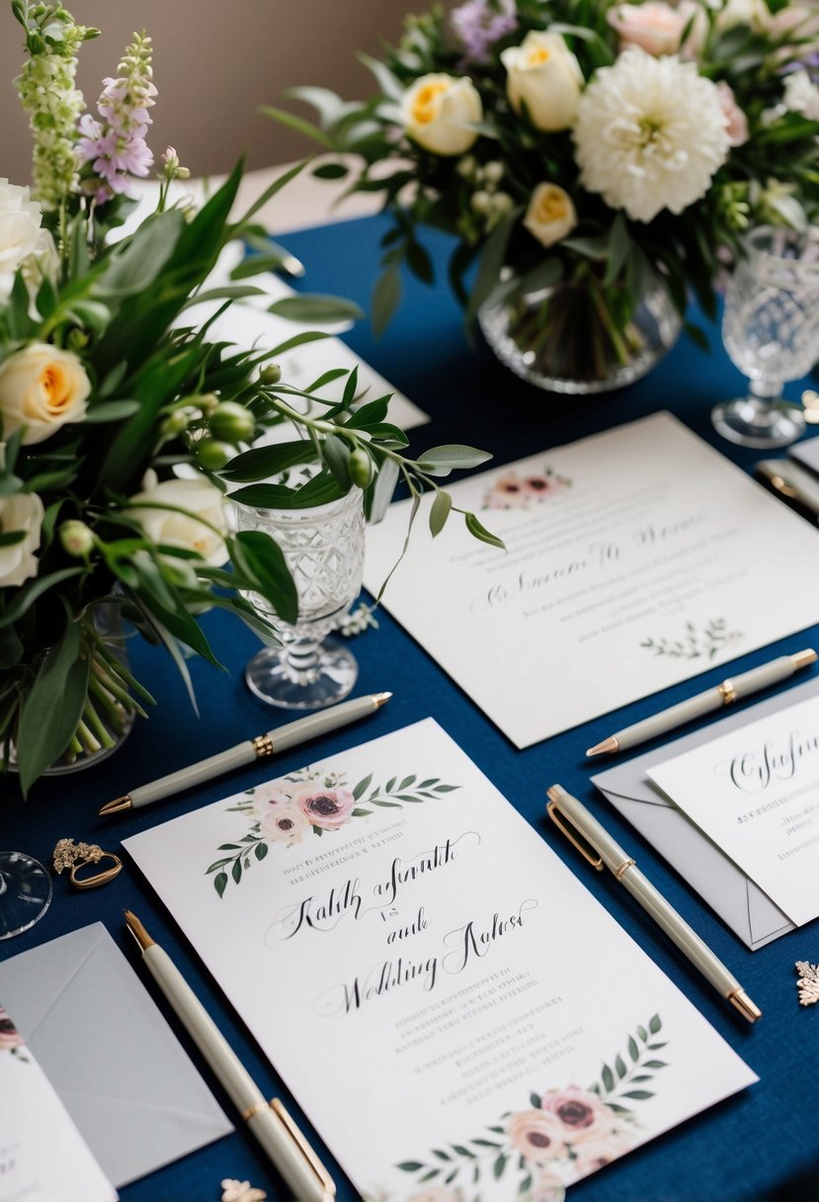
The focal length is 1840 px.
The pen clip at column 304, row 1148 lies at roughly 26 inches from the camera.
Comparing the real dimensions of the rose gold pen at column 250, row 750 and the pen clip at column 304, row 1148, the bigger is the rose gold pen.
